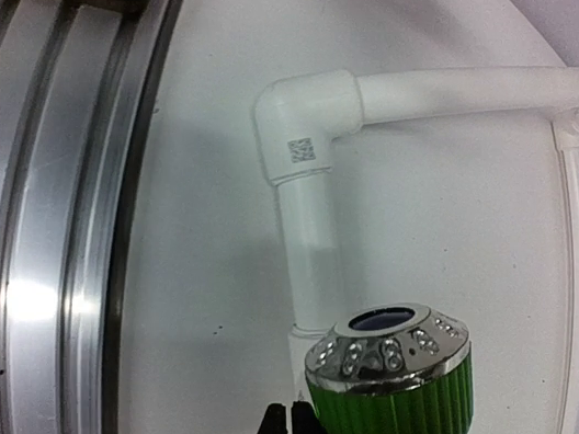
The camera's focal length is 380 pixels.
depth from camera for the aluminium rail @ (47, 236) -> ~12.9 cm.
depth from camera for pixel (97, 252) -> ~14.0 cm.
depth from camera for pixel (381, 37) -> ~24.2 cm.
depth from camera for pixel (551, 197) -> ~37.5 cm.
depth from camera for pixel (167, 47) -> ~16.7 cm.
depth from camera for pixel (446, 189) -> ~26.5 cm.
